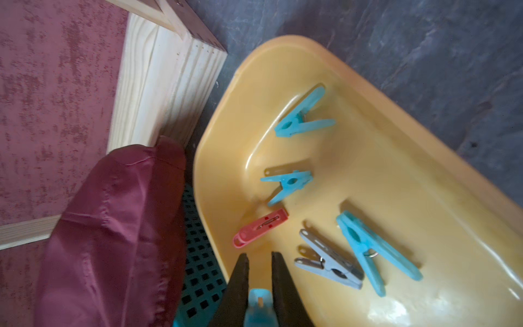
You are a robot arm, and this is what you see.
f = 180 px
Query: What is the Euclidean distance from the gripper fingertips to the tray seen at (424, 184), in m? Roughly is fine. Tell me briefly.
Result: About 0.11 m straight-line.
Query: Compute the depth of the clothespin seen at (259, 306) in camera coordinates. Give it in m. Roughly is fine. Tell me briefly.
Result: Roughly 0.07 m from the viewpoint.
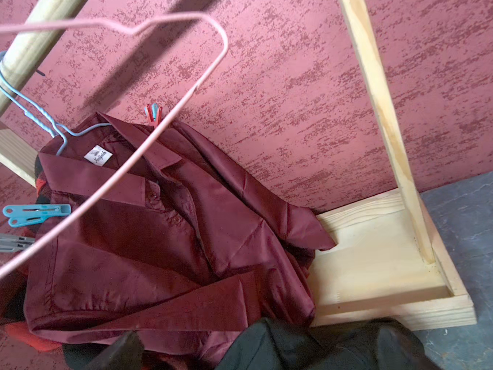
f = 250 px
Query: What is the Euclidean distance from the gripper fingertips to the teal clothespin seen at (35, 214), in m? Roughly is fine. Tell me briefly.
Result: About 0.30 m straight-line.
Query: Compute the depth of the maroon satin shirt seen at (153, 233) in camera coordinates. Give it in m. Roughly is fine. Tell me briefly.
Result: Roughly 0.38 m from the viewpoint.
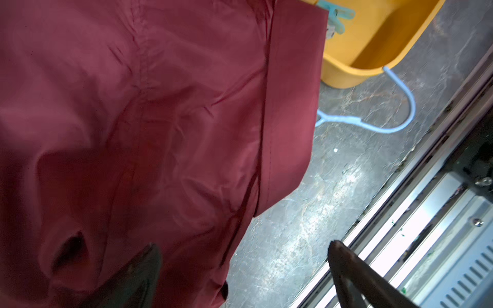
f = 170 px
Query: What is the Euclidean distance from the gripper fingertips to the shirt seen at (159, 106), in m? Roughly is fine. Tell me briefly.
Result: About 0.12 m straight-line.
